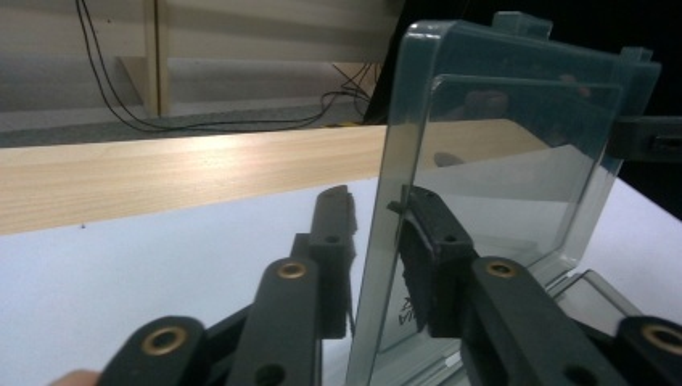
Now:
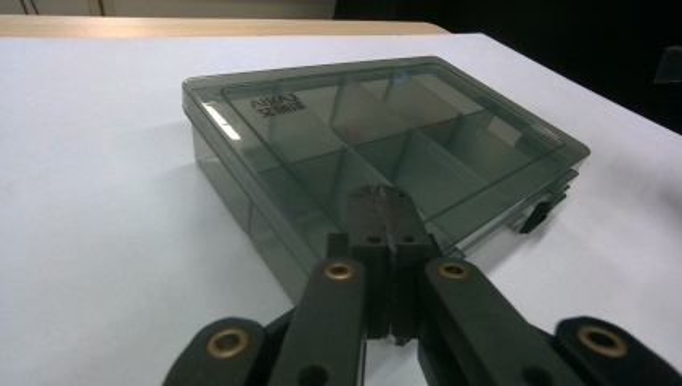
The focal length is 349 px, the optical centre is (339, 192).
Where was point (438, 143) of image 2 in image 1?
out of view
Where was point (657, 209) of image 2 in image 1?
out of view
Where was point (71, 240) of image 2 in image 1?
out of view
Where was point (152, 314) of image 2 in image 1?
out of view
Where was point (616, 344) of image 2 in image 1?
on the gripper
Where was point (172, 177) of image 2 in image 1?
out of view
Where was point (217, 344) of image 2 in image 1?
on the gripper
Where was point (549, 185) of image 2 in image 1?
out of view
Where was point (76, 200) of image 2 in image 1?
out of view
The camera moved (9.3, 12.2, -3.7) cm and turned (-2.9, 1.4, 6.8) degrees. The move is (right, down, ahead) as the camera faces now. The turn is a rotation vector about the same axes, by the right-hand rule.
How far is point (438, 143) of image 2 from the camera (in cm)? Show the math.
Same point in image 1: out of view, so can't triangulate
Depth: about 18.7 cm
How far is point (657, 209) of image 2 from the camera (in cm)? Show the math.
Same point in image 1: out of view, so can't triangulate
Depth: about 27.0 cm
